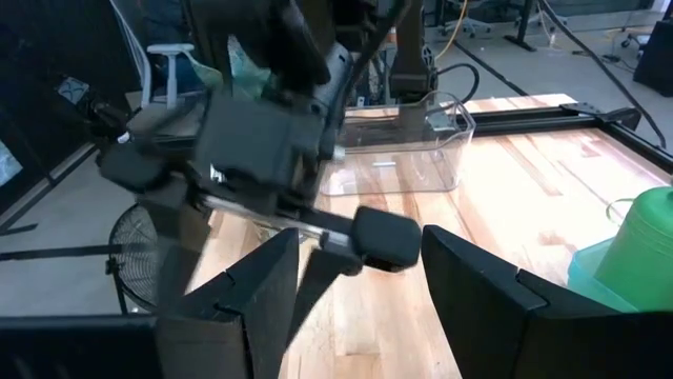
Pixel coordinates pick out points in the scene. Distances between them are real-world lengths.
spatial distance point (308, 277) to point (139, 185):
4.1 inches.
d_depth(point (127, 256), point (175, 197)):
38.4 inches.
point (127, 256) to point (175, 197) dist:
46.3 inches.
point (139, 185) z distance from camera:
7.2 inches.
